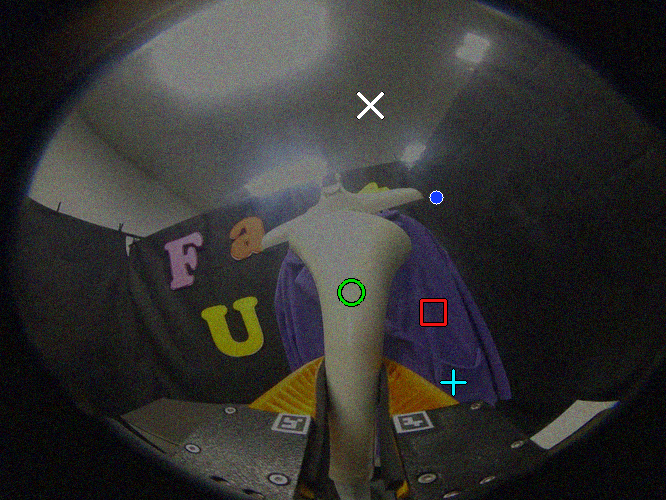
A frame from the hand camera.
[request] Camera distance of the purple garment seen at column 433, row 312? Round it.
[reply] Estimated at 34 centimetres.
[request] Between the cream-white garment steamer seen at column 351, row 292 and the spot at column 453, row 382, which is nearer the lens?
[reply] Closer: the cream-white garment steamer seen at column 351, row 292
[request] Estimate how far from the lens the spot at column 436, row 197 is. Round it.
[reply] 115 centimetres or so.
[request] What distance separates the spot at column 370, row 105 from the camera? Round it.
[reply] The depth is 212 centimetres.
